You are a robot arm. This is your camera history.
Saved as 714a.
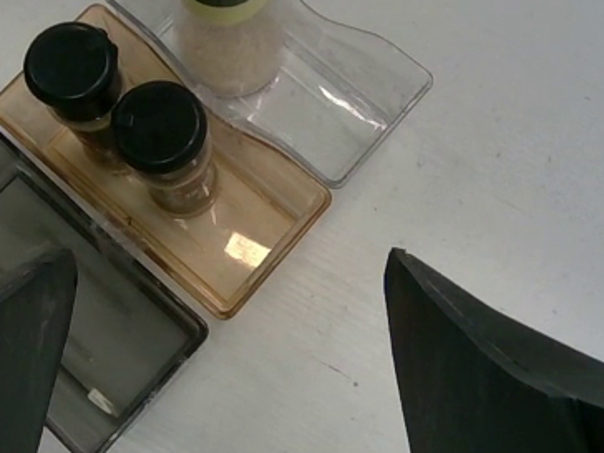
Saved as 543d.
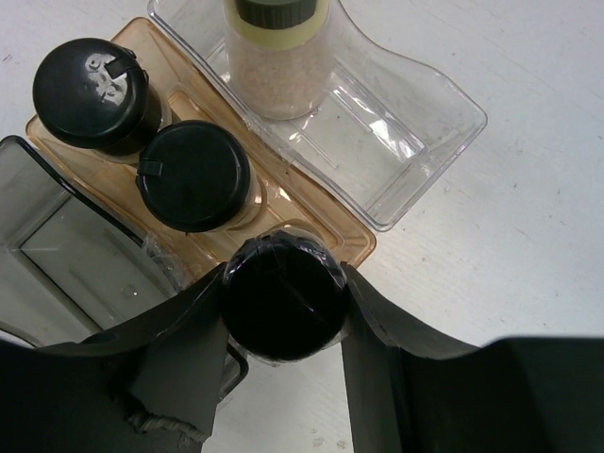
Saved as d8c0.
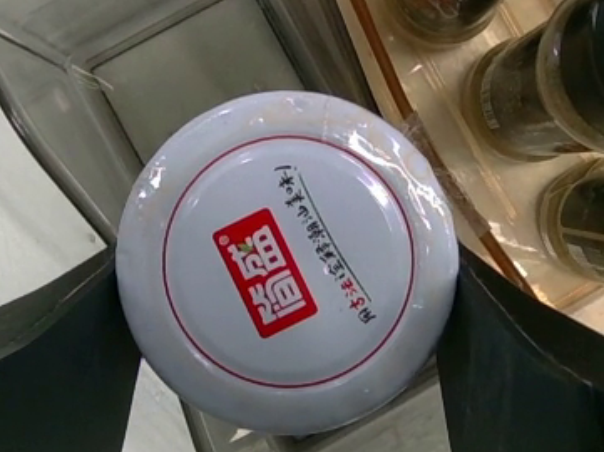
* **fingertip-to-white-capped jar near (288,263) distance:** 3.3 centimeters
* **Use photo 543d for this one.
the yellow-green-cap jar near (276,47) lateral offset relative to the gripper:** left 0.5 centimeters
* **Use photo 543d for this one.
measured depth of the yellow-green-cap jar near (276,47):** 15.9 centimeters
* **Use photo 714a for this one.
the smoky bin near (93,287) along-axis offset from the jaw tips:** 10.7 centimeters
